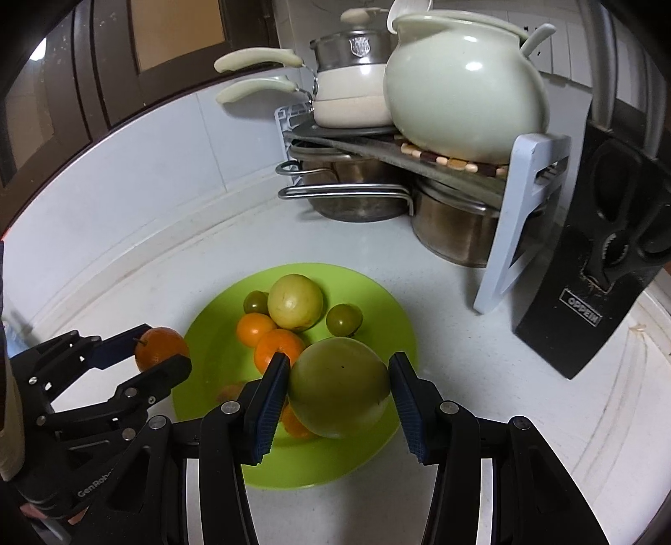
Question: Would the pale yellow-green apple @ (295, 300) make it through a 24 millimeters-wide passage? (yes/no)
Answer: No.

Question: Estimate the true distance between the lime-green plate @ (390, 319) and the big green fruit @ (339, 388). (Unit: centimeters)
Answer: 13.2 centimeters.

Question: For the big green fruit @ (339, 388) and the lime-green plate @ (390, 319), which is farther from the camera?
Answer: The lime-green plate.

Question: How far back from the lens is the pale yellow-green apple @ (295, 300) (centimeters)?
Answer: 21.0 centimeters.

